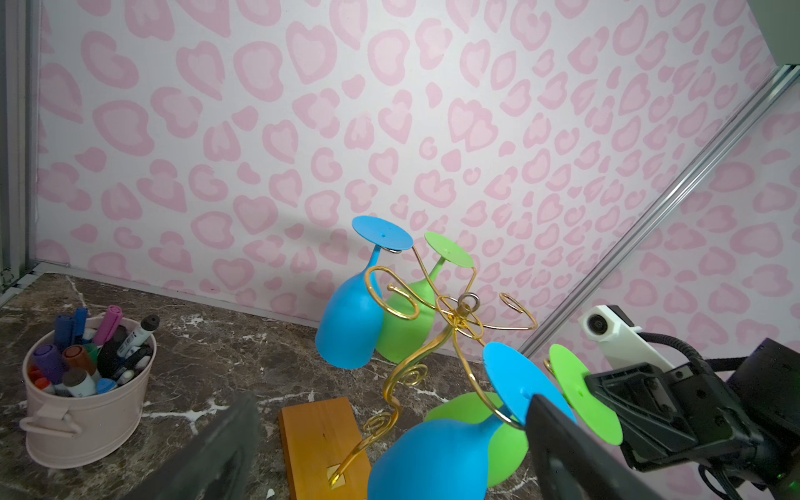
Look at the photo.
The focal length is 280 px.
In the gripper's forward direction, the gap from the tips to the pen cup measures 10.3 cm.
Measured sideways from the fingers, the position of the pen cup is 30.0 cm to the left.
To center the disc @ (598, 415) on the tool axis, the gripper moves 16.4 cm to the right and 12.1 cm down.
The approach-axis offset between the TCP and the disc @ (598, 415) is 7.9 cm.
